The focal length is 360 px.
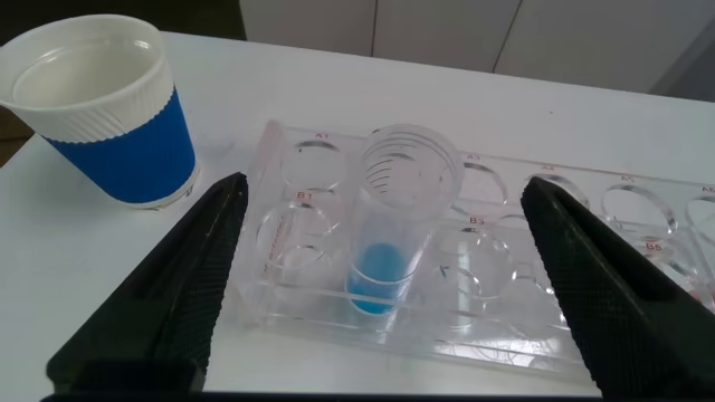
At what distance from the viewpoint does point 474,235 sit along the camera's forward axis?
0.507 ft

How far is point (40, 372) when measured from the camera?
177 millimetres

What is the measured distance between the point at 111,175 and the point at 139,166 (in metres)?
0.017

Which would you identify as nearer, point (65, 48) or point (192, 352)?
point (192, 352)

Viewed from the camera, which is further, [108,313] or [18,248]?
[18,248]

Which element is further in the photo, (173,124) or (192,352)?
(173,124)

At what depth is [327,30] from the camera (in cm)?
105.8

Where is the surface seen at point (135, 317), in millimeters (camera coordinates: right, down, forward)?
(-41, 22, 68)

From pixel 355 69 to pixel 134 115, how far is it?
0.200 meters

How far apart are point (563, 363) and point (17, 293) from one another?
0.978 ft

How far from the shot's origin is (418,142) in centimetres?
11.3

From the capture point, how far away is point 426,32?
3.619ft

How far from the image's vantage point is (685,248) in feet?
0.498

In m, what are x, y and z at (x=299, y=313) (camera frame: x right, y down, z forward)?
(-0.028, 0.062, 0.197)

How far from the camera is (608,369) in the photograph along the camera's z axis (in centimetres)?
7.9

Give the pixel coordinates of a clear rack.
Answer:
(492, 335)

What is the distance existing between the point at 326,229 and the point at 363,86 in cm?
19.3

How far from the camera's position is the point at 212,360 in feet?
0.598
